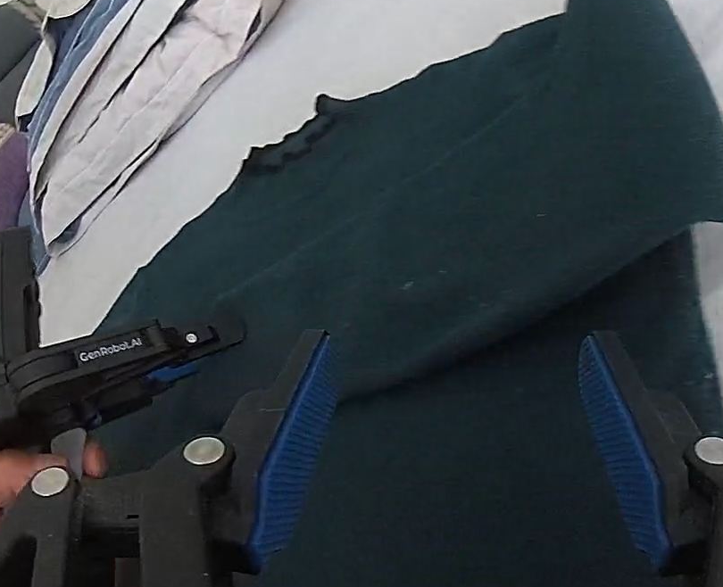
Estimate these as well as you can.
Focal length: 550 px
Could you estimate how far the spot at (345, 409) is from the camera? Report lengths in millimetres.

220 millimetres.

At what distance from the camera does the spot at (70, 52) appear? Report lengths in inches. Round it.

32 inches.

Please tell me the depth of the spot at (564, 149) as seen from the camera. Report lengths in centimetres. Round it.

19 centimetres.

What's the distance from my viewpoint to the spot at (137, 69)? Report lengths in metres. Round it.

0.78 metres.

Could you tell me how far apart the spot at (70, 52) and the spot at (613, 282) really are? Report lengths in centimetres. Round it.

98 centimetres.

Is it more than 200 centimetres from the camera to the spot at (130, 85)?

No.

